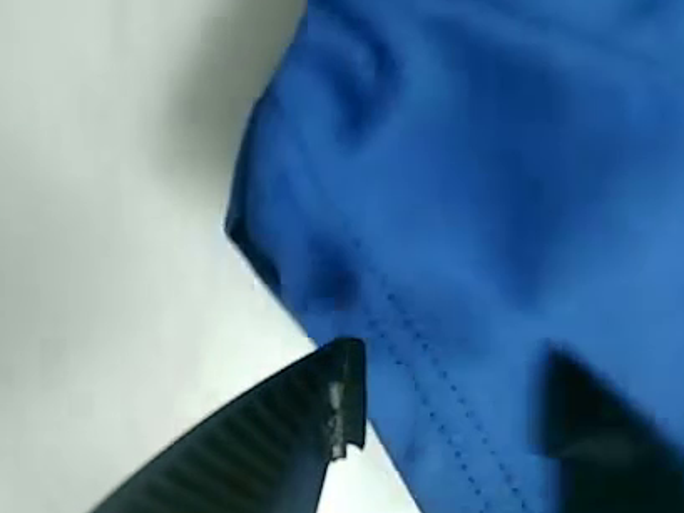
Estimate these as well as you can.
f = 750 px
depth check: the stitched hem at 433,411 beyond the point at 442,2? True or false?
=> True
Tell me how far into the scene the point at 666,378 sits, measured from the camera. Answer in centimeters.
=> That's 14.1 centimeters.
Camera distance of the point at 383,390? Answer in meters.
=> Close to 0.143 meters.
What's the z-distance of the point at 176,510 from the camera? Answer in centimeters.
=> The depth is 9.2 centimeters.
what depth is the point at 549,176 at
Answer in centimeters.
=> Looks like 12.7 centimeters.
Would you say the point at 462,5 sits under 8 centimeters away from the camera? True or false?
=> False
